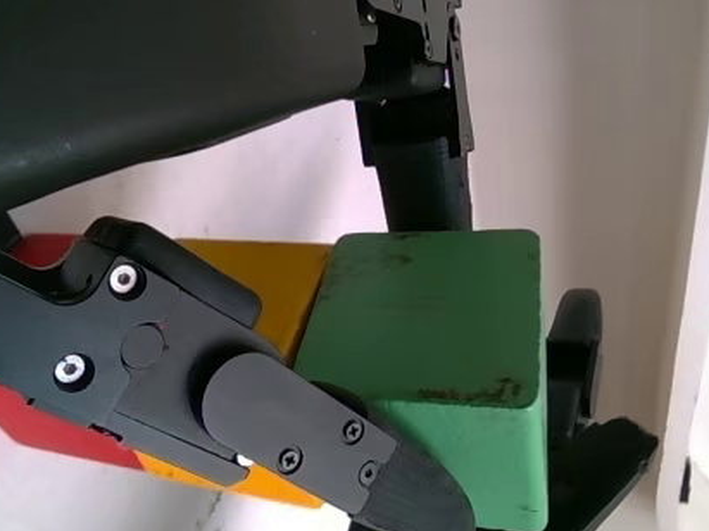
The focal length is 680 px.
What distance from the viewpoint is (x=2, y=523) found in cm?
18.0

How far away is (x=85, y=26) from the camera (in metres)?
0.053

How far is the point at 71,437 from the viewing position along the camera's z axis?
167mm

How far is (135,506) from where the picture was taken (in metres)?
0.235

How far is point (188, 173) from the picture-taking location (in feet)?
0.790

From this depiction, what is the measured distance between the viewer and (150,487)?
24.1 centimetres
